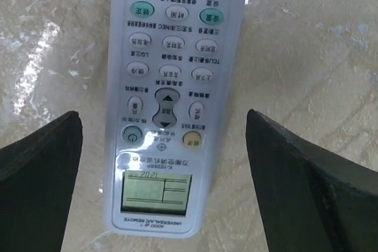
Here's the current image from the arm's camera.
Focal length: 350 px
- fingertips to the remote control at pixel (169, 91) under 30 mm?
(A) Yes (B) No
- (A) Yes
